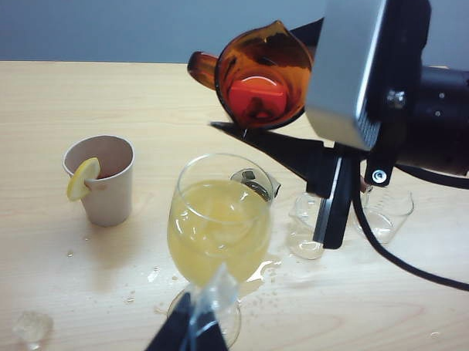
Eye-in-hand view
Input: State whether the bright screw near 378,177 appears left or right of the gripper. Answer in JSON.
Output: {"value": "right"}
Input: Teleop check — nudging the hand 78 mm forward, would it still be short of the brushed silver-grey plate near 352,59? Answer in JSON.
Output: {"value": false}
Input: How far does the TCP still need to travel forward to reach the level of the bright screw near 378,177 (mm)? A rough figure will do. Answer in JSON.
Output: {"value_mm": 111}
